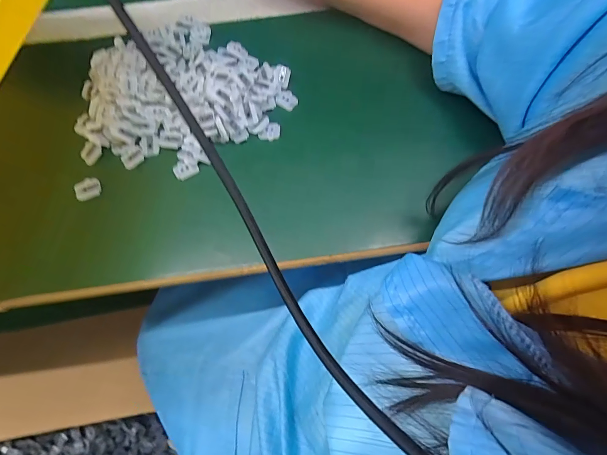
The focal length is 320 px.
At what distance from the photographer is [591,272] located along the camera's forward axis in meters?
0.141

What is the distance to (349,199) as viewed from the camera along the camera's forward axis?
542 millimetres

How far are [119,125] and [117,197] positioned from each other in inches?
11.79

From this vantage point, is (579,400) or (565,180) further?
(565,180)

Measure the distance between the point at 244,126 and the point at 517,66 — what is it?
0.233 metres

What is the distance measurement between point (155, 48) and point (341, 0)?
0.214m

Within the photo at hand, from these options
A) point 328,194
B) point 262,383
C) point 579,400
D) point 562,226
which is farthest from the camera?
point 328,194

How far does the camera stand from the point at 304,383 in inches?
11.58

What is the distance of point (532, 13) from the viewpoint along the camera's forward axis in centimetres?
24.4

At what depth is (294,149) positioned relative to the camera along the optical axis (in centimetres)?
48.1

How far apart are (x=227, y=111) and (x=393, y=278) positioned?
0.756ft

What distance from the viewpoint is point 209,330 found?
0.393m

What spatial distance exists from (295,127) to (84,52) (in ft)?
0.919

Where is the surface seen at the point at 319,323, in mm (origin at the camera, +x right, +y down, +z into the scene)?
(17, 101, 332)

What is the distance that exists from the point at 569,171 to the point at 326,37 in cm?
29.9

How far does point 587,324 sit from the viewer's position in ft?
0.482

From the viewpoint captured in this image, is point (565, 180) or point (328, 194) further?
point (328, 194)

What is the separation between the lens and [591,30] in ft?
0.693

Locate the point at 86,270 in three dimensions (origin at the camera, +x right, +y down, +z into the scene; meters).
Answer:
(-0.397, 0.078, 0.579)

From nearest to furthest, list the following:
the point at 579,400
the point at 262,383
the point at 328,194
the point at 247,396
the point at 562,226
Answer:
1. the point at 579,400
2. the point at 562,226
3. the point at 262,383
4. the point at 247,396
5. the point at 328,194

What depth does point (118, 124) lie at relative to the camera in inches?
12.15

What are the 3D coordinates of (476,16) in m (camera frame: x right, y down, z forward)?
(0.154, -0.188, 0.282)

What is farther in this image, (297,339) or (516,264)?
(297,339)
